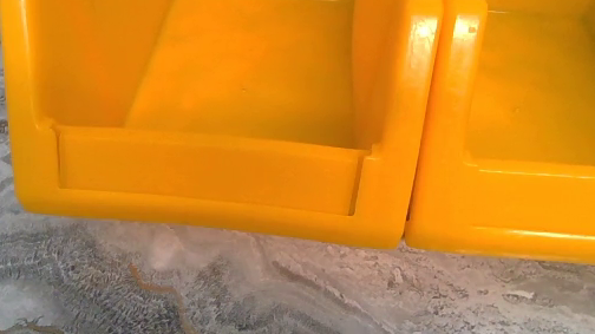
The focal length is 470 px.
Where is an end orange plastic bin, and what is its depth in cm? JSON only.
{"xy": [210, 73], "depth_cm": 22.0}
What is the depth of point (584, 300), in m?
0.155
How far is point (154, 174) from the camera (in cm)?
13.9
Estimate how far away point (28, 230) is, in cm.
17.4
